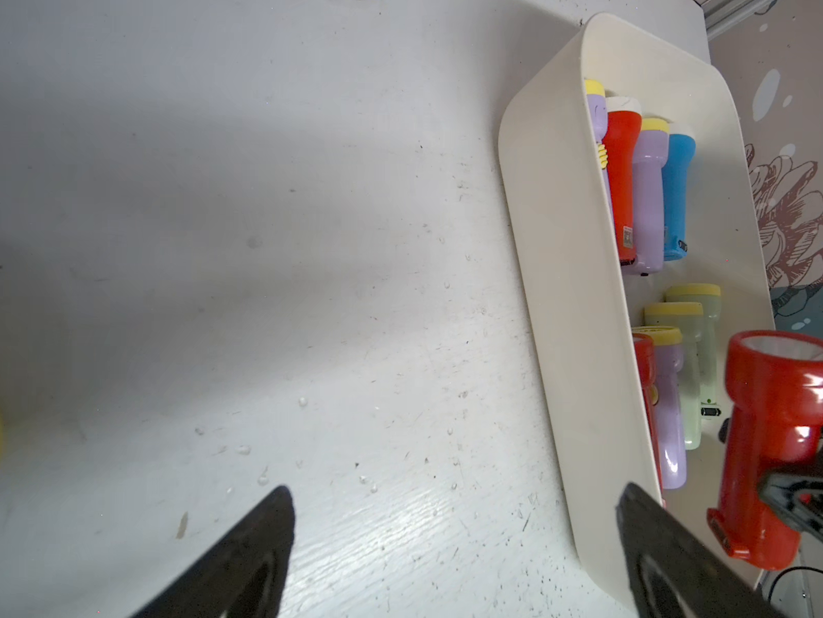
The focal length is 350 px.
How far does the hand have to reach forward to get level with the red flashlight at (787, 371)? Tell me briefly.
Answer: The red flashlight at (787, 371): 7.5 cm.
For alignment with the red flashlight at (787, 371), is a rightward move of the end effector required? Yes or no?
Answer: yes
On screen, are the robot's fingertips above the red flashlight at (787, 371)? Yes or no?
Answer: No.
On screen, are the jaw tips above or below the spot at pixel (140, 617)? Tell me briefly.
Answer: In the picture, the jaw tips are above the spot at pixel (140, 617).
